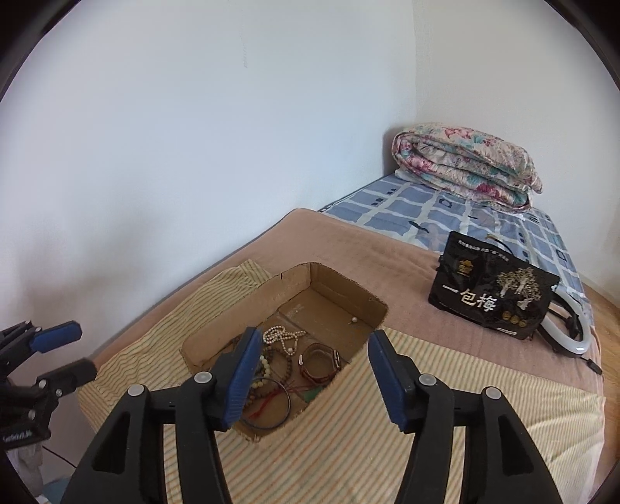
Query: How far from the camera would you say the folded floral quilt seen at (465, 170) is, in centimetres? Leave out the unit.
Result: 83.6
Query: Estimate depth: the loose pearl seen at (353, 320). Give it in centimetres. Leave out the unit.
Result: 37.3
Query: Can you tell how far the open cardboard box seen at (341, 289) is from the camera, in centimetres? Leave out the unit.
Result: 38.5
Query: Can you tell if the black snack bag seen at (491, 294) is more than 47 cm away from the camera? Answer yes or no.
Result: No
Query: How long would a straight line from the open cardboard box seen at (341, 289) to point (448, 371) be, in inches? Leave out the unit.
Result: 8.6
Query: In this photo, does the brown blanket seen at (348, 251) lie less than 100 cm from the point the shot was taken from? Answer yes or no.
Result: Yes
